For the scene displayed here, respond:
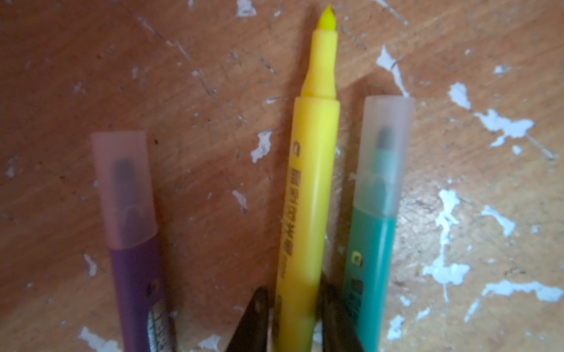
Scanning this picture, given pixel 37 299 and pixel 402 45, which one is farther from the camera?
pixel 37 299

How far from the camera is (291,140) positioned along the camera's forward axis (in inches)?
3.17

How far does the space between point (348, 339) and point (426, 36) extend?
93mm

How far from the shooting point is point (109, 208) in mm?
84

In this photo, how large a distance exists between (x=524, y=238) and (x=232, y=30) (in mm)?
131

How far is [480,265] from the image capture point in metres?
0.095

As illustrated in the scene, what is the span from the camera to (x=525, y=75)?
81 mm

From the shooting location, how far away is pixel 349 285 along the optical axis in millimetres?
87

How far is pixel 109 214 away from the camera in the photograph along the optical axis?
0.085 meters

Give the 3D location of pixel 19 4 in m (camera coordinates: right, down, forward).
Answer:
(-0.089, -0.055, 0.084)

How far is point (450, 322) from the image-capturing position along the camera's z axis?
3.95 inches

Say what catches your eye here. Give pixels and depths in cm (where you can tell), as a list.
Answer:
- clear pen cap (124, 188)
- purple pen (142, 289): 9.0 cm
- yellow pen (310, 195): 7.8 cm
- green pen (370, 251): 8.2 cm

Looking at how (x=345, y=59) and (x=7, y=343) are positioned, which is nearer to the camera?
(x=345, y=59)

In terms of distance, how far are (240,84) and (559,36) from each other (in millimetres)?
112

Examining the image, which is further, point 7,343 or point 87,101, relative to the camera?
point 7,343

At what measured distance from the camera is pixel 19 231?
0.328 ft

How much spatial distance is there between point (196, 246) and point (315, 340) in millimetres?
60

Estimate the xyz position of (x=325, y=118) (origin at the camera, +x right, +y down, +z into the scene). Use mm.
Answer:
(14, -17, 74)
